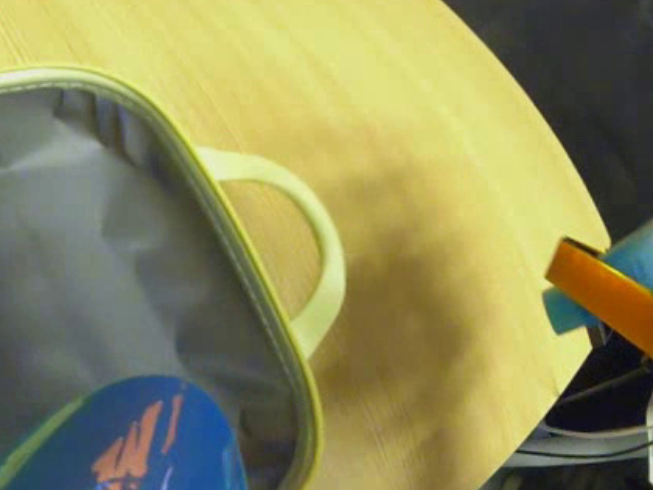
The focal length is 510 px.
Need the farther of the spot at column 48, row 73 and the spot at column 361, row 246 from the camera. The spot at column 361, row 246 is deeper.
the depth at the spot at column 179, row 280? I need it in metres. Approximately 0.256 meters.
From the camera, how far is the spot at column 490, row 363? I need it in metres. The spot at column 490, row 363 sits about 0.379 meters away.
